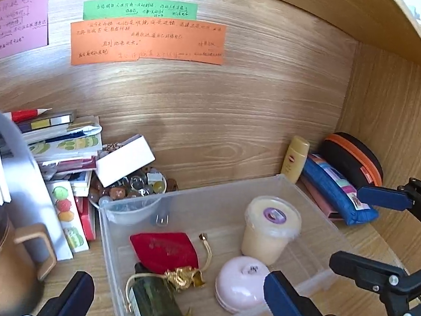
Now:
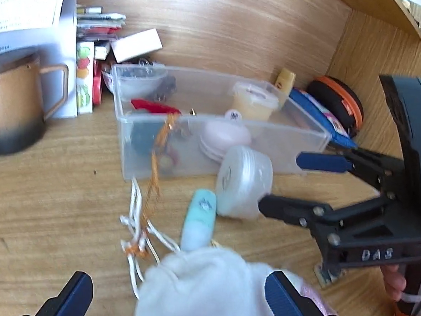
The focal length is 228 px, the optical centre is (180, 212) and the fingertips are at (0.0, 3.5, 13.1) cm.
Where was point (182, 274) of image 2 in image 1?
out of view
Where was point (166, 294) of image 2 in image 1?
out of view
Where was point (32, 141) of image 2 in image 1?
[34, 303]
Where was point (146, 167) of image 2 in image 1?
out of view
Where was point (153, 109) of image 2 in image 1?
[157, 253]
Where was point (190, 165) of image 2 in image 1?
out of view
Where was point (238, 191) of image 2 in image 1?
out of view
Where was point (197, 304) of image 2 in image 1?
out of view
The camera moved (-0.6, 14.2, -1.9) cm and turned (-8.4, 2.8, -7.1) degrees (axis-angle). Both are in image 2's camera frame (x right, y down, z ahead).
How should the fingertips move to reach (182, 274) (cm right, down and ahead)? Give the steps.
Match in image 1: out of view, so can't triangulate
Estimated depth: about 12.4 cm
Right of the camera = (x - centre x) * depth / focal length = (182 - 180) * 12.4 / 228 = 0.1 cm
Down from the camera = (y - centre y) * depth / focal length = (274 - 212) * 12.4 / 228 = 3.4 cm
Offset = (right, down, depth) - fingertips = (0.1, 3.4, 12.4) - (0.0, 3.5, 13.1) = (0.1, -0.1, -0.7) cm
Between the fingers? yes
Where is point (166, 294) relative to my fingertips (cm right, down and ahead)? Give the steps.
Match in image 1: out of view, so can't triangulate
Estimated depth: about 11.8 cm
Right of the camera: about -0.7 cm
Down from the camera: about 4.4 cm
Offset = (right, down, depth) - fingertips = (-0.7, 4.4, 11.8) - (0.0, 3.5, 13.1) = (-0.7, 0.9, -1.3) cm
Between the fingers? yes
